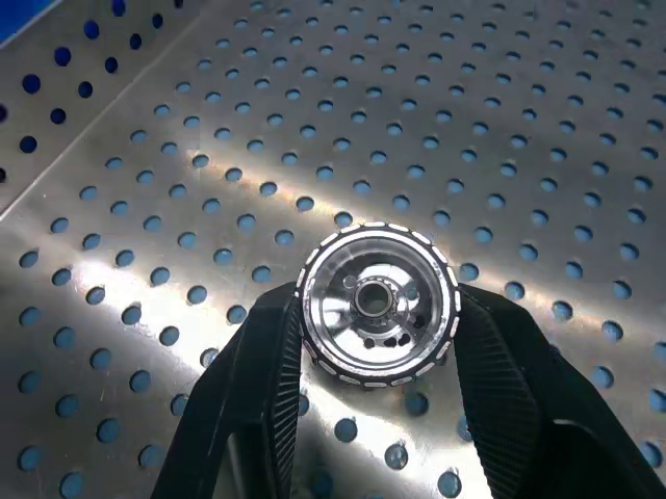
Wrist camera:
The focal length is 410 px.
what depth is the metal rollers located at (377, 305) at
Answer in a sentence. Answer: The camera sees the metal rollers located at (377, 305) at a depth of 3.9 in.
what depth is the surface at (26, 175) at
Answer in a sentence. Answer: The camera sees the surface at (26, 175) at a depth of 6.1 in.
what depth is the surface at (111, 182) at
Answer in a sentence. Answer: The camera sees the surface at (111, 182) at a depth of 6.3 in.
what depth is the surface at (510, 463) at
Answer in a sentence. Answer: The camera sees the surface at (510, 463) at a depth of 2.6 in.
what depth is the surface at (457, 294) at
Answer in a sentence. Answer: The camera sees the surface at (457, 294) at a depth of 3.8 in.
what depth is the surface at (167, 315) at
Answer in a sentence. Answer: The camera sees the surface at (167, 315) at a depth of 5.3 in.
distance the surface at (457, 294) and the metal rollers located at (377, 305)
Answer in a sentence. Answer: The surface at (457, 294) and the metal rollers located at (377, 305) sit about 0.8 in from each other.
